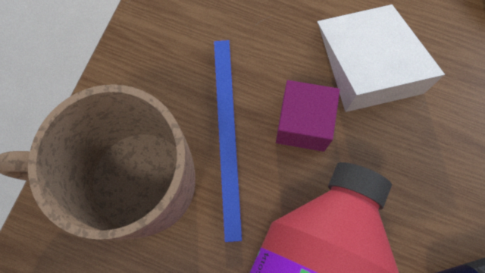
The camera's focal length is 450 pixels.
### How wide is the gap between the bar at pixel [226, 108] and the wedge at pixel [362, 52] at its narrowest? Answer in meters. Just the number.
0.06

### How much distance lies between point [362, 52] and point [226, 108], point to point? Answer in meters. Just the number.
0.09

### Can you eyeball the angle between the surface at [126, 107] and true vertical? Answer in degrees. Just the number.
1

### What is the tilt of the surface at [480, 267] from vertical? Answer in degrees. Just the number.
22

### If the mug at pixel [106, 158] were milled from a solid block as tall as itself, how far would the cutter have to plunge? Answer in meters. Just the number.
0.07

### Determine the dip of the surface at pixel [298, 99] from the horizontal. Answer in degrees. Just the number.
0

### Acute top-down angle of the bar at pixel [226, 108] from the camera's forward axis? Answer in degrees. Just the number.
1

